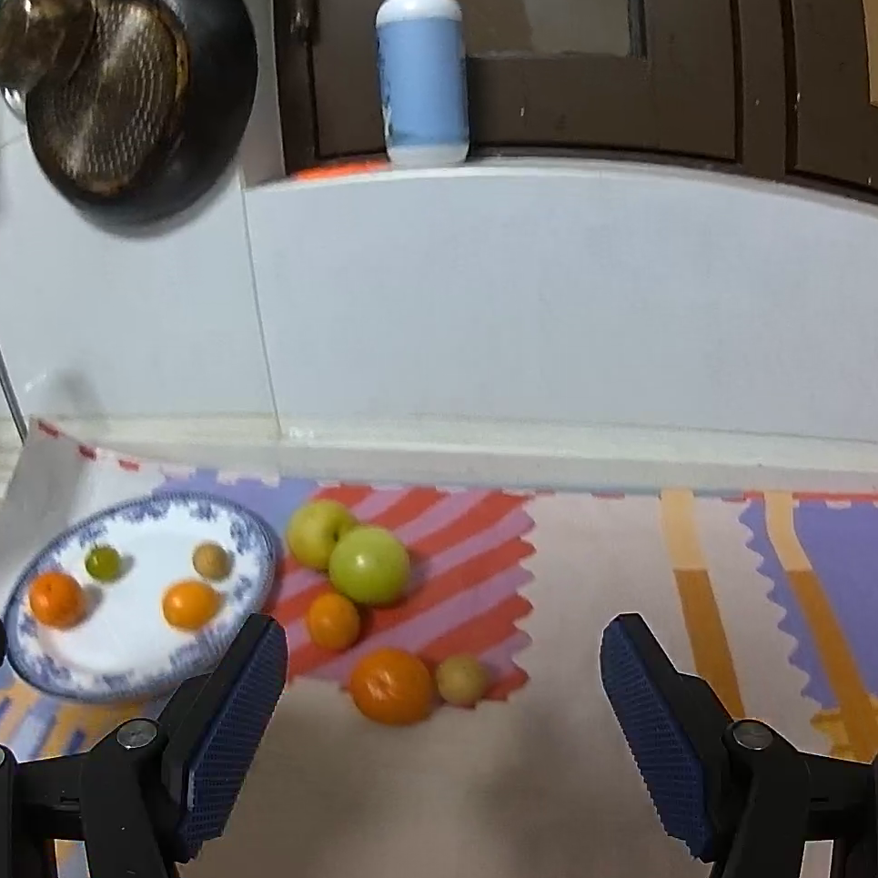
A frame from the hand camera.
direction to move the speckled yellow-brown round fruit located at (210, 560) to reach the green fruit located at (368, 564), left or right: right
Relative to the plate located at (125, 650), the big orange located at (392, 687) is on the right in the image.
